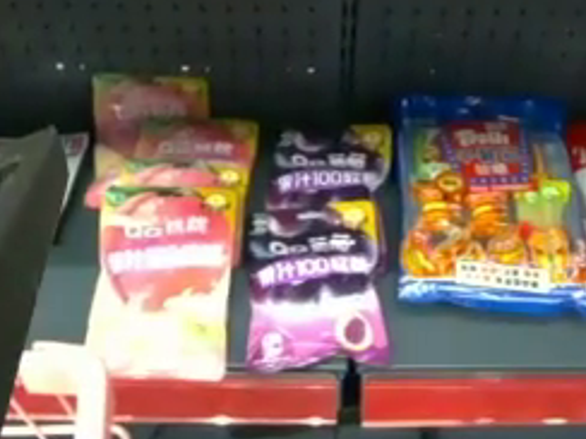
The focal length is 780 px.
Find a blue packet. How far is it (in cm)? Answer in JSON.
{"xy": [495, 245], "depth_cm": 63.9}
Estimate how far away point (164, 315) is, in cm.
60.7
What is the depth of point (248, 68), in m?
0.732
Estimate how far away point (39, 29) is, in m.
0.698
